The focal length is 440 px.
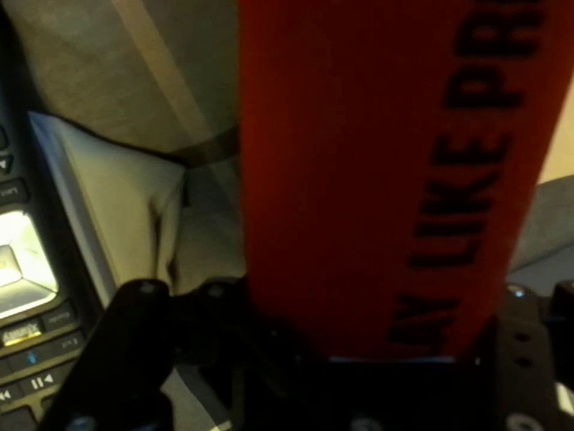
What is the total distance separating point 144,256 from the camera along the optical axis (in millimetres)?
174

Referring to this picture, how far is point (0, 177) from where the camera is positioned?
0.466 ft

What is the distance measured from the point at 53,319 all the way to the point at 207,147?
8.5 centimetres

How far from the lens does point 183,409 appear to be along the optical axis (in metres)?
0.228

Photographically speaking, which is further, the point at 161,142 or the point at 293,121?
the point at 161,142

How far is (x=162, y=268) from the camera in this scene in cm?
18.3

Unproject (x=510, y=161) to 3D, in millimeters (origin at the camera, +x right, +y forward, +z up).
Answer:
(36, 74, 9)

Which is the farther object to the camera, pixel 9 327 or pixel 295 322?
pixel 9 327

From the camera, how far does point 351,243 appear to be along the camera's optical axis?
0.281 ft

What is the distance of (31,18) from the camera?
0.479 feet

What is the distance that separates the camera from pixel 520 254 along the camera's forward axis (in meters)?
0.215

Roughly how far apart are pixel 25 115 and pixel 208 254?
0.089 metres

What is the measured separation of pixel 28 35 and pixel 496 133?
0.506 ft

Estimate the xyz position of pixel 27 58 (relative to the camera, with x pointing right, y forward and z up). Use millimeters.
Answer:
(-94, 152, 57)

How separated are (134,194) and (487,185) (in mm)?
129

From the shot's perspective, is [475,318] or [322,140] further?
[475,318]

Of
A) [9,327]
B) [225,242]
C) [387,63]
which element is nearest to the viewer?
[387,63]

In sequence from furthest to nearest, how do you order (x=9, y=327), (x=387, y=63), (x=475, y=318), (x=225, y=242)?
(x=225, y=242), (x=9, y=327), (x=475, y=318), (x=387, y=63)

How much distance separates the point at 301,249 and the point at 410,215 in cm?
2.2

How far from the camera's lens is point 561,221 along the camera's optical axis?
21.0cm

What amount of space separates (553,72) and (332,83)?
0.103ft

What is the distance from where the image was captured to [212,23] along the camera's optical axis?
0.484 feet

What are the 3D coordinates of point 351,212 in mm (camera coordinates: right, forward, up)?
(12, 82, 1)
